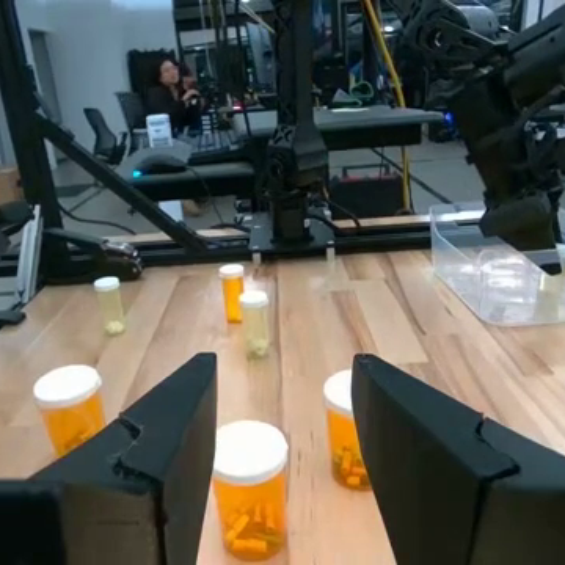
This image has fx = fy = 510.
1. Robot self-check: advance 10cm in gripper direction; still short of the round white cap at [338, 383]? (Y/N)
Y
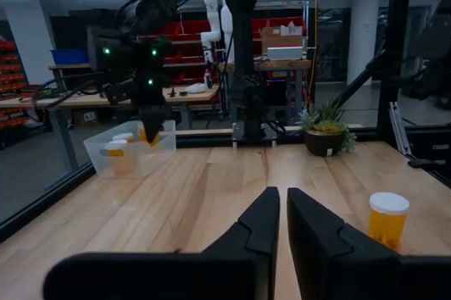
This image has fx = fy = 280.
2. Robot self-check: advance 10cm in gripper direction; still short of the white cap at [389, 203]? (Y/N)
Y
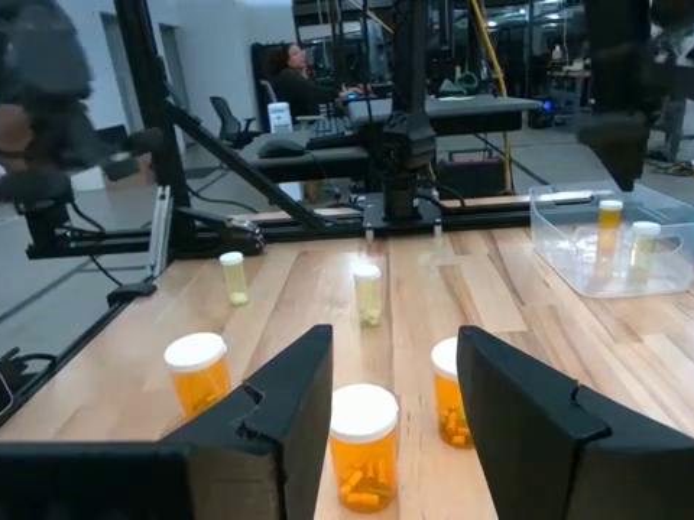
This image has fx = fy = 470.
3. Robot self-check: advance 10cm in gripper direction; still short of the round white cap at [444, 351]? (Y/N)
Y
